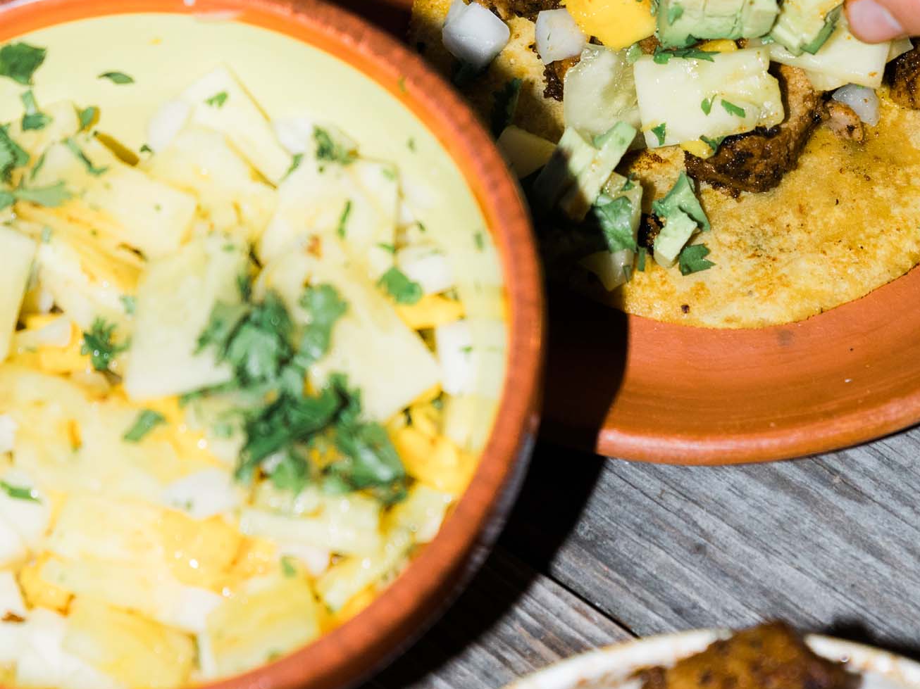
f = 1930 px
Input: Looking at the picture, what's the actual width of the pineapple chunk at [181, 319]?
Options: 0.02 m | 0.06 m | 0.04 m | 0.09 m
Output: 0.02 m
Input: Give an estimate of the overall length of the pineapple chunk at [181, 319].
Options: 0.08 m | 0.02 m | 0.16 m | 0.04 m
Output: 0.04 m
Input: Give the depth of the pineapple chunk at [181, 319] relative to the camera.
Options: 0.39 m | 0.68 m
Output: 0.39 m
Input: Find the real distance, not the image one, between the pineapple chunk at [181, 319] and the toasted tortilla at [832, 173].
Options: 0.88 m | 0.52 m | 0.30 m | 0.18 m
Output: 0.18 m
